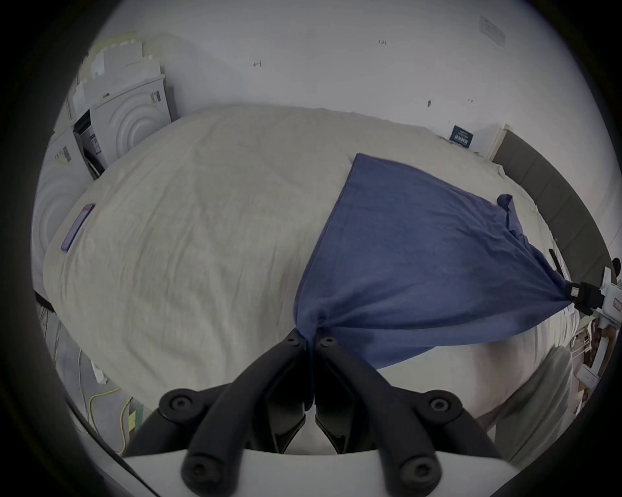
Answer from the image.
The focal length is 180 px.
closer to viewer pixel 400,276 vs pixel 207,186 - pixel 400,276
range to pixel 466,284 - 208mm
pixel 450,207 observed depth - 301mm
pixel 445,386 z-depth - 140mm
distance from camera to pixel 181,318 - 164mm
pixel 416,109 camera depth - 740mm
